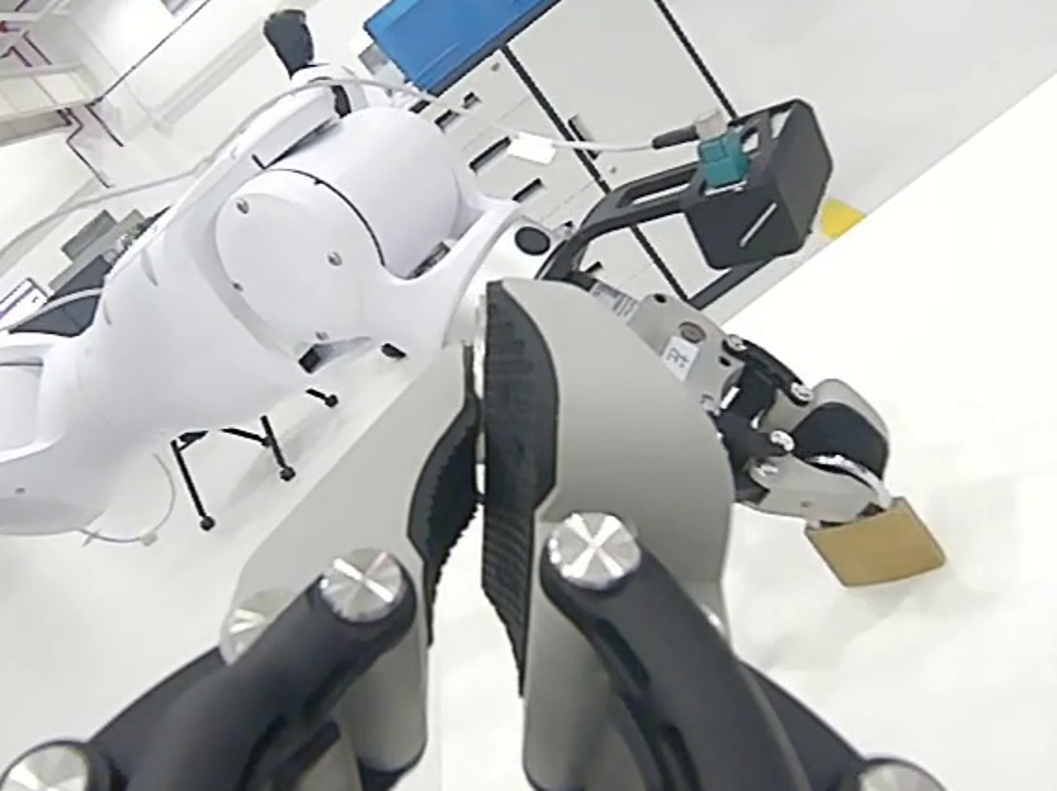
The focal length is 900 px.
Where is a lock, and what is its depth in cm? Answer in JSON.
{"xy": [879, 535], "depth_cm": 35.2}
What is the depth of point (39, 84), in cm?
545.2
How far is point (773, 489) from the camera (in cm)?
34.6
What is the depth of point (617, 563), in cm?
8.4
